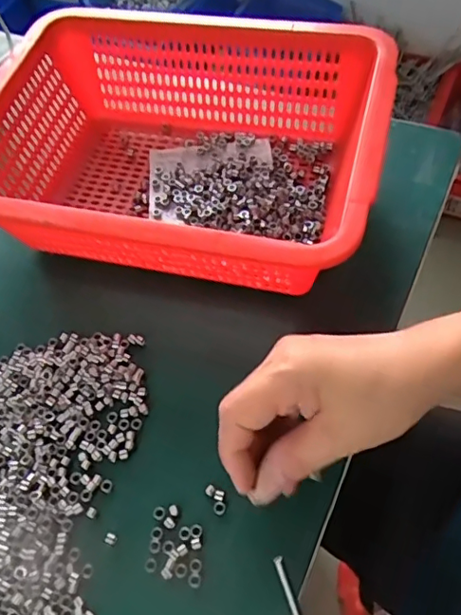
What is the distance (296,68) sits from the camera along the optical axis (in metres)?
0.473

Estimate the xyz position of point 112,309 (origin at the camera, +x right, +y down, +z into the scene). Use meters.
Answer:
(-0.092, 0.002, 0.436)

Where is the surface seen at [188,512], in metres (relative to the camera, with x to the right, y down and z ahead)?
(-0.027, 0.128, 0.353)

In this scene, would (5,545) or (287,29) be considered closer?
(5,545)

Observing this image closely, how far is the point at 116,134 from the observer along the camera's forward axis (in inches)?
21.38

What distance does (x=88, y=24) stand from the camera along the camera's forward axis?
49.4 cm

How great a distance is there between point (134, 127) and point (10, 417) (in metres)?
0.300

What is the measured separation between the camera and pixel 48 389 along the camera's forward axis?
1.320 feet

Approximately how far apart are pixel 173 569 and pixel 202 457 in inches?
2.70

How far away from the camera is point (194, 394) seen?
0.397 m

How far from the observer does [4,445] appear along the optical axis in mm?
381

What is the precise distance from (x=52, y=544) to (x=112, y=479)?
0.051m

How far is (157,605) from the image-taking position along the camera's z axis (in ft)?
1.081

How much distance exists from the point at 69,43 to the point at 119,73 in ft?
0.163

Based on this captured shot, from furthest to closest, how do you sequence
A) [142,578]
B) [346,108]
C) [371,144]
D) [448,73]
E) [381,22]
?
[381,22], [448,73], [346,108], [371,144], [142,578]

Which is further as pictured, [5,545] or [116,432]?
[116,432]

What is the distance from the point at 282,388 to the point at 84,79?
0.388 metres

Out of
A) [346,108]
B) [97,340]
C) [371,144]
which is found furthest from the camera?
[346,108]

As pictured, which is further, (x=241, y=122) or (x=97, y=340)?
(x=241, y=122)

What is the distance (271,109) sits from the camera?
0.505m

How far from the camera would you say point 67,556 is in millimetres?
345

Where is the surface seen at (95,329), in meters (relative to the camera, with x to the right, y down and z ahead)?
(-0.103, 0.017, 0.429)

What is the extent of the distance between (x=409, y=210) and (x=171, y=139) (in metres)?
0.227
